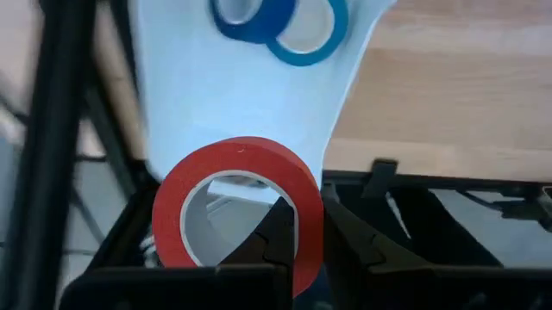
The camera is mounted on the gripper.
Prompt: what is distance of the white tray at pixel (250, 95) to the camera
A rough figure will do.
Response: The white tray at pixel (250, 95) appears at a camera distance of 24 centimetres.

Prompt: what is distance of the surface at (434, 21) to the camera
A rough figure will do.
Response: The surface at (434, 21) appears at a camera distance of 23 centimetres.

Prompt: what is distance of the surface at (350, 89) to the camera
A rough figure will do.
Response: The surface at (350, 89) appears at a camera distance of 27 centimetres.

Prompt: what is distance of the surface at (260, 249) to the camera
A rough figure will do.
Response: The surface at (260, 249) appears at a camera distance of 7 centimetres.

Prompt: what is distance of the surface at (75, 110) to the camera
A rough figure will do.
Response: The surface at (75, 110) appears at a camera distance of 18 centimetres.

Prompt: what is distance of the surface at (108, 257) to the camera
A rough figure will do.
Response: The surface at (108, 257) appears at a camera distance of 22 centimetres.

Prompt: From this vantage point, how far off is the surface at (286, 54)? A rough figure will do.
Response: Relative to the camera, the surface at (286, 54) sits at a depth of 22 centimetres.

